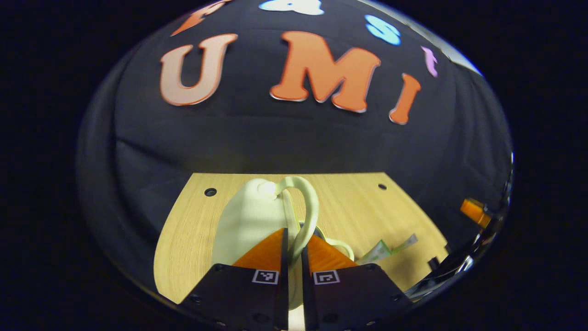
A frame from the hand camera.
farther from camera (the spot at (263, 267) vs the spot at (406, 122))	spot at (406, 122)
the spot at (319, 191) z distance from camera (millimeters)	496
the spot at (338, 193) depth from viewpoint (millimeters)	484
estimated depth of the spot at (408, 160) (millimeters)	523
